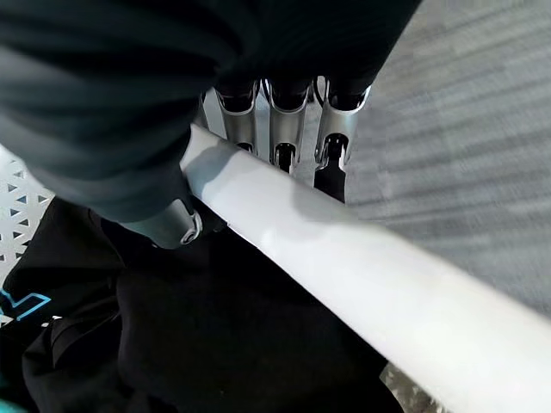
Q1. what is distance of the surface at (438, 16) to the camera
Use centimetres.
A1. 77 cm

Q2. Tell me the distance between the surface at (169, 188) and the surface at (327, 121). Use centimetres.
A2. 7 cm

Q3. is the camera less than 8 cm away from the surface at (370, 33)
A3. yes

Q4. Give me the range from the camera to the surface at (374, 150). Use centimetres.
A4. 76 cm

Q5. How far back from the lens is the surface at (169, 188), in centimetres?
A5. 8 cm

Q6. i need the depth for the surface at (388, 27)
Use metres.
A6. 0.06 m

